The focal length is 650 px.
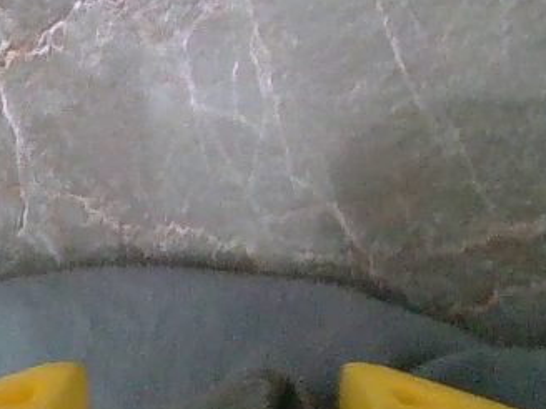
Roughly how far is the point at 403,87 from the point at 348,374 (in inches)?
1.78

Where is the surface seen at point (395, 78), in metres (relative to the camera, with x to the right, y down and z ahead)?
(0.020, -0.020, 0.105)

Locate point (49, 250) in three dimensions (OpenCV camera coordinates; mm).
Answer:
(-54, 11, 155)

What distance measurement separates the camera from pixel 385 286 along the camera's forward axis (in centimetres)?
11.7

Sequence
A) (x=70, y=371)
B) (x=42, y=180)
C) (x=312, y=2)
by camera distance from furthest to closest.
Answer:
(x=42, y=180) → (x=312, y=2) → (x=70, y=371)

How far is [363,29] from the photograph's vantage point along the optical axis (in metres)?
0.105

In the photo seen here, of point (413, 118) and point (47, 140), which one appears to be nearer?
point (413, 118)

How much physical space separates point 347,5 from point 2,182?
0.098m

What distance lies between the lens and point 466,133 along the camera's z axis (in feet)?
0.338

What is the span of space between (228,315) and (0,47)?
0.081 meters

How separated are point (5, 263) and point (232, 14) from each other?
0.305 feet

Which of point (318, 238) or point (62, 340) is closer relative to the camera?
point (318, 238)

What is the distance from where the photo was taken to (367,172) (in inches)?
4.42

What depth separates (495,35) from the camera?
0.097m

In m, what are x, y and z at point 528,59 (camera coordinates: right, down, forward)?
(0.037, -0.021, 0.096)

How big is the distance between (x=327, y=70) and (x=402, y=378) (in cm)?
5.1

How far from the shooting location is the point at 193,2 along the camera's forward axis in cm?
11.8

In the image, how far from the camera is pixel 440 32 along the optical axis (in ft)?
0.329

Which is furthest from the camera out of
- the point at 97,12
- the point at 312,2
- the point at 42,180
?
the point at 42,180

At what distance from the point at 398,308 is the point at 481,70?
1.64 inches

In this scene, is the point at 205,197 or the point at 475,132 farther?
the point at 205,197

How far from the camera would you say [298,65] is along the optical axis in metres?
0.112

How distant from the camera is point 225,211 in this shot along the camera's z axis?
0.420 ft
